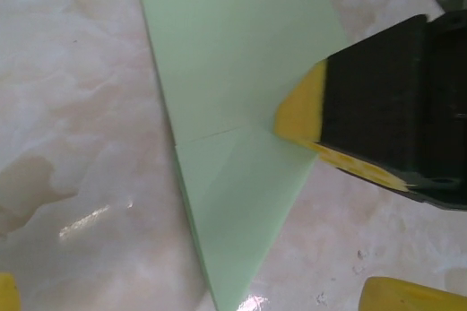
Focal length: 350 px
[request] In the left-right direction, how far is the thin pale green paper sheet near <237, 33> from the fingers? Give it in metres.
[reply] right 0.030 metres
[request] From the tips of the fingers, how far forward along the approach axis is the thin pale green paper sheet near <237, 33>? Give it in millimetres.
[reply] roughly 168 millimetres
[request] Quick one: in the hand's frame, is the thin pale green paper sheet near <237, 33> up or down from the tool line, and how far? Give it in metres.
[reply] up 0.049 metres
